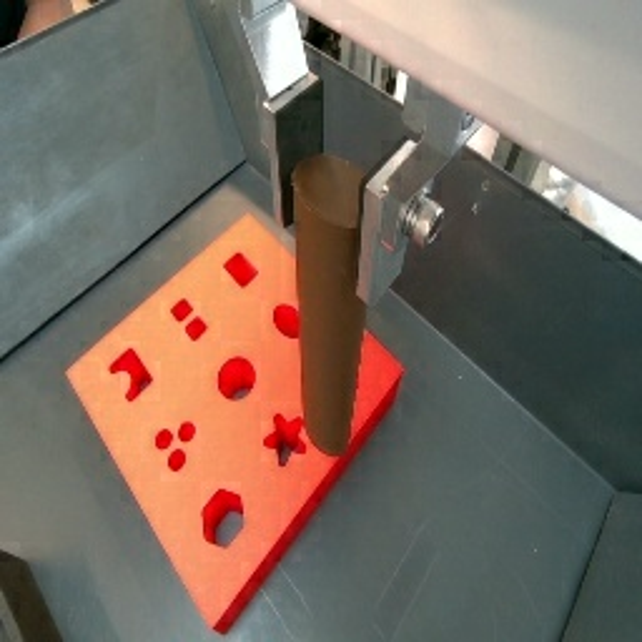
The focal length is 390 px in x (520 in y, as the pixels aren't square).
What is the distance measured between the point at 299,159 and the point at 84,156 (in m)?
0.437

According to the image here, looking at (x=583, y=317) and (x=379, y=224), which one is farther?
(x=583, y=317)

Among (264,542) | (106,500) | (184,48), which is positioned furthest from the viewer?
(184,48)

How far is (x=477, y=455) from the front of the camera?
1.263ft

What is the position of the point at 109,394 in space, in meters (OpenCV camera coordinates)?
(-0.188, 0.051, 0.357)

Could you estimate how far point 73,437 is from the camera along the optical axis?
39.0cm

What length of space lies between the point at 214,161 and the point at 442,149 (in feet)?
1.642

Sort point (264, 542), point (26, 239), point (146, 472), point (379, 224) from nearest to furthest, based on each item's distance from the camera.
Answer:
point (379, 224), point (264, 542), point (146, 472), point (26, 239)

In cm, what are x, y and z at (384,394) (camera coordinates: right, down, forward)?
(6.5, 5.1, 36.0)

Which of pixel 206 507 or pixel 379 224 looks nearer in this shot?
pixel 379 224

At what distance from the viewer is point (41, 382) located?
0.417 metres

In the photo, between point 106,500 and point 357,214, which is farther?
point 106,500

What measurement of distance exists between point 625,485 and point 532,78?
0.421 m

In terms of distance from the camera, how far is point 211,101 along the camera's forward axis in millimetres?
552

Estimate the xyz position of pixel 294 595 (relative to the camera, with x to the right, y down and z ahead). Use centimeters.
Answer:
(-1.6, 17.5, 33.0)

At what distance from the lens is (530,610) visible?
1.073 ft

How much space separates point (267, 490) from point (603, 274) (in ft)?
1.011

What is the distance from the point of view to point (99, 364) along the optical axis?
0.371 metres

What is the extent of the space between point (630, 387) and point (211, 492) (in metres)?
0.361

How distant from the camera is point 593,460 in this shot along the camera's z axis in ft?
1.230

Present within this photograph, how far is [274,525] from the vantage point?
0.309 metres

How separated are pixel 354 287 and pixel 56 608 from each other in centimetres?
34.9

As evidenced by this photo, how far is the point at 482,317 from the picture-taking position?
407 mm
